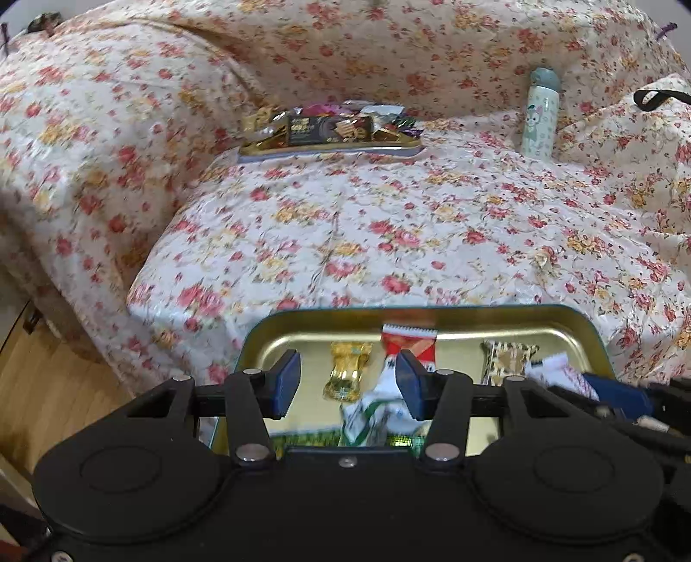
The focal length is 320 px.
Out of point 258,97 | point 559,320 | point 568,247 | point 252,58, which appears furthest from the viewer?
point 258,97

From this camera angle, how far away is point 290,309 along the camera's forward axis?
0.276 meters

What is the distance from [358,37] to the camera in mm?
454

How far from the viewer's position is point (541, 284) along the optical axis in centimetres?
29.2

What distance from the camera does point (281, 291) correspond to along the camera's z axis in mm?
299

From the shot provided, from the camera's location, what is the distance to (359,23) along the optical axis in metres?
0.431

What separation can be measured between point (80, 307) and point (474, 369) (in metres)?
0.449

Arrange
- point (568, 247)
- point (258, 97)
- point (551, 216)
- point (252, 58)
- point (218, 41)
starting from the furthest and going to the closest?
point (258, 97), point (252, 58), point (218, 41), point (551, 216), point (568, 247)

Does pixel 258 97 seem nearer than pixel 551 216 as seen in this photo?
No

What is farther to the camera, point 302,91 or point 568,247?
point 302,91

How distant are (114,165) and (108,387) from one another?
2.806 feet

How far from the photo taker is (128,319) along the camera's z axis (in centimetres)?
32.9

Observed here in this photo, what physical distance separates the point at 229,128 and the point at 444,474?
24.21 inches

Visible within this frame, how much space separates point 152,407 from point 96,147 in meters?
0.373

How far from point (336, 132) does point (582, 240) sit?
0.394 meters

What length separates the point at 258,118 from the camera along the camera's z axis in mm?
510

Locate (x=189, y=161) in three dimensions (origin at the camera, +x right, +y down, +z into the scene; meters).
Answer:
(-0.264, -0.200, 0.460)

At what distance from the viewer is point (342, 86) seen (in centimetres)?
56.3

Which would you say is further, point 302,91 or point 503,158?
point 302,91

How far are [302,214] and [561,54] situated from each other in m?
0.573

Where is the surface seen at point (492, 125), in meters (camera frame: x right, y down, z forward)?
(0.302, -0.327, 0.568)

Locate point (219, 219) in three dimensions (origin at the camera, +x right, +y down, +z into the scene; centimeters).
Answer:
(-16.6, -7.9, 38.4)

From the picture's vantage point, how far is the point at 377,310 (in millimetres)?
270
